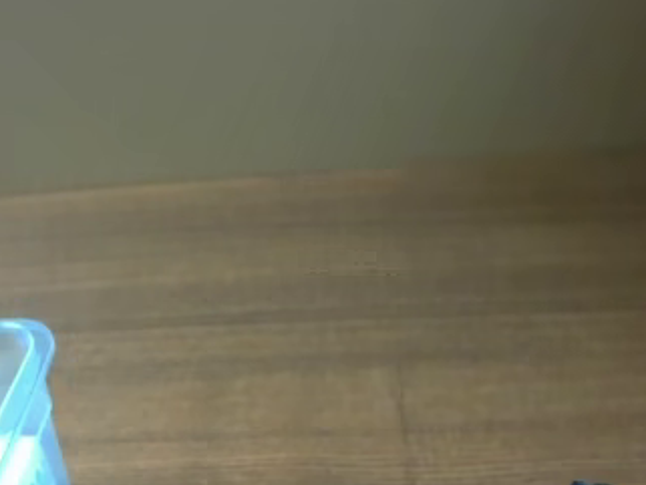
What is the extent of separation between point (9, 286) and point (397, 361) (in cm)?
29.7

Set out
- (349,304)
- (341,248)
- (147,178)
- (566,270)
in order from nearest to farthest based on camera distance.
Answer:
1. (349,304)
2. (566,270)
3. (341,248)
4. (147,178)

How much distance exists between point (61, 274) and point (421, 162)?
1.147 feet

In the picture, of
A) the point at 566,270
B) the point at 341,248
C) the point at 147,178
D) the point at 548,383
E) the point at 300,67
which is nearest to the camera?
the point at 548,383

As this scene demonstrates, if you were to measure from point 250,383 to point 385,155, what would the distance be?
325mm

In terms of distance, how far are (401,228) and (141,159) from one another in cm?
25.8

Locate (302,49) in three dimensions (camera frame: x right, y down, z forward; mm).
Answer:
(-19, -168, 578)

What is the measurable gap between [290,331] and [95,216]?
25.2cm

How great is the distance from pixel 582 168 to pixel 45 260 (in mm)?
480

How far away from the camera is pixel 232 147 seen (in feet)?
2.030

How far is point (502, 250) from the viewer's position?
1.631 feet

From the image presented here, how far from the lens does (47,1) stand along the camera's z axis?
0.533 m

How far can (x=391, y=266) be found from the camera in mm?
482

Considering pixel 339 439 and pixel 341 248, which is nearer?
pixel 339 439

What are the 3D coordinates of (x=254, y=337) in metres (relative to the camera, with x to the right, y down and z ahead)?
(-0.044, 0.061, 0.414)

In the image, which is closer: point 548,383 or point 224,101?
point 548,383

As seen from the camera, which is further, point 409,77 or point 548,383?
point 409,77

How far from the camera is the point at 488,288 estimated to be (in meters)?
0.455

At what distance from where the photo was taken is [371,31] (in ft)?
1.894

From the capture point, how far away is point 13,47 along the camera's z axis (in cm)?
54.9

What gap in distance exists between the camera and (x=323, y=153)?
2.070 ft

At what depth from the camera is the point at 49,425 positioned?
0.863 feet

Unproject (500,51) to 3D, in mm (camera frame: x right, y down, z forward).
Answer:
(154, -168, 599)
